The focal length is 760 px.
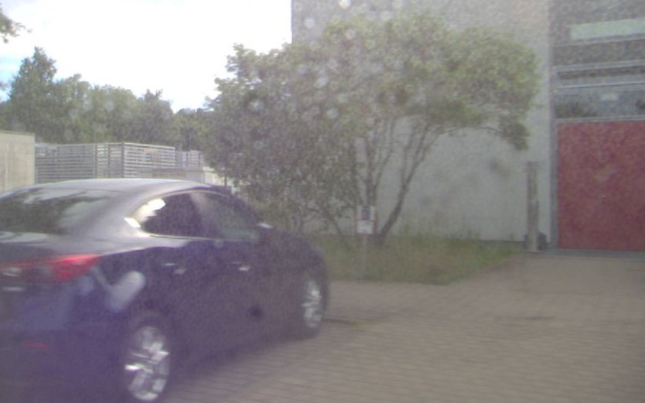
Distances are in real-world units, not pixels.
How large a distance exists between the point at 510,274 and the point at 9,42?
8.83 meters

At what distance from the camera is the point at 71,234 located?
4367 mm

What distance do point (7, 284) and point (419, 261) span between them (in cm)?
820

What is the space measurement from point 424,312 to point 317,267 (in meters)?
1.66

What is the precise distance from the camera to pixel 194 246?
538 cm

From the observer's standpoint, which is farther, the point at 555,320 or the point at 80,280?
the point at 555,320

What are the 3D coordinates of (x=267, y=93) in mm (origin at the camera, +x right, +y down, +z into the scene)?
(-820, -1510, 11006)

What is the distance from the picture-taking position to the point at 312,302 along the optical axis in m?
7.13

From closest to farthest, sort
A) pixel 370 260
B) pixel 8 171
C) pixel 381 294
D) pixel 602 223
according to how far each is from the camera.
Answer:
pixel 381 294 < pixel 370 260 < pixel 602 223 < pixel 8 171

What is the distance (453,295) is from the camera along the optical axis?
9811 millimetres

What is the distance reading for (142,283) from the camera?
4513mm

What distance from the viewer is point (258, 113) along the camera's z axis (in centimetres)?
1142

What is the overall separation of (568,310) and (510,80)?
12.1ft

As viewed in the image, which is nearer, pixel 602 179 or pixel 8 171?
pixel 602 179

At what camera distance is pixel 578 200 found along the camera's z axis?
55.6ft

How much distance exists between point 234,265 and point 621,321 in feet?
14.7

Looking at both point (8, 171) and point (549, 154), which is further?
point (8, 171)

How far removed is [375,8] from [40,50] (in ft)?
164

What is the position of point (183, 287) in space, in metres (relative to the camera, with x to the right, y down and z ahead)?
(-0.93, 0.55, 5.01)

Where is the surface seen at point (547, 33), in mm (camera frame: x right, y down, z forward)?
(4691, -3454, 17117)

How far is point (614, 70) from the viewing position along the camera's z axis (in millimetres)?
16848

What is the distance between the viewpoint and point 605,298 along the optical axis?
9817 mm

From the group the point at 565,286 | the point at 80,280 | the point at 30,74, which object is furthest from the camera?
the point at 30,74
